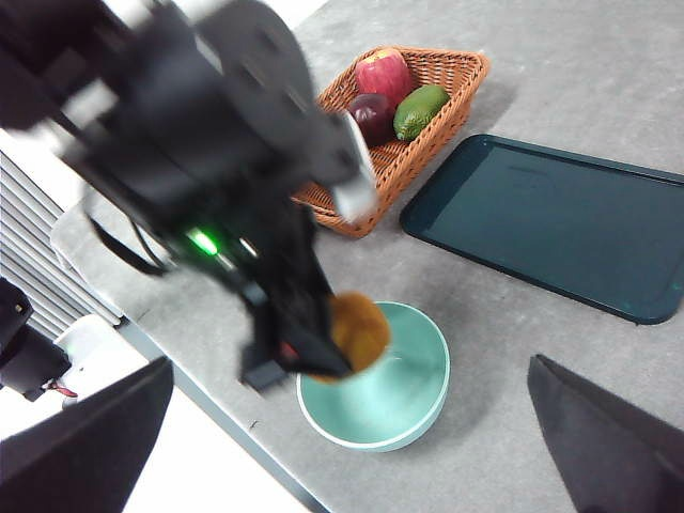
To line the gripper up with the bowl at (412, 397), it should move 4.9 cm right and 17.7 cm down.
With respect to the gripper tips, the lateral displacement of the plate at (545, 219) is 18.7 cm right.
Along the tool axis, the plate at (545, 219) sits beyond the tool tip by 34.1 cm.
Seen from the camera, the bowl at (412, 397) lies at a depth of 39.2 cm.
